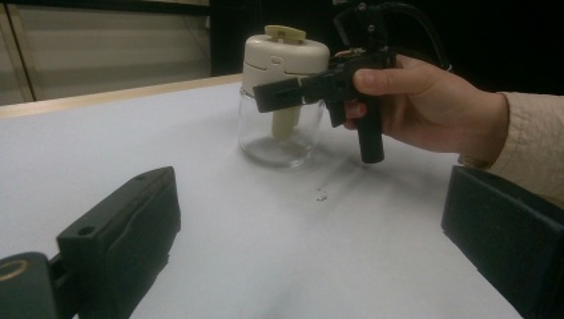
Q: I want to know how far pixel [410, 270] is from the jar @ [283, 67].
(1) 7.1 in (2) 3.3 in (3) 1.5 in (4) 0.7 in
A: 1
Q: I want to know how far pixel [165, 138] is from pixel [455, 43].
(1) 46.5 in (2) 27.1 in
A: 2
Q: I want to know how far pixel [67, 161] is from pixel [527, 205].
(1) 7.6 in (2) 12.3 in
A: 2
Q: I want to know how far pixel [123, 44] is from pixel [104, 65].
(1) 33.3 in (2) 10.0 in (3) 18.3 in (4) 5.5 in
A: 4
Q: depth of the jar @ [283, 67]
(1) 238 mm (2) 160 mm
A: 1
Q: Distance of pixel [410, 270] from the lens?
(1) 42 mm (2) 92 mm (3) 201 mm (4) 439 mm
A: 3
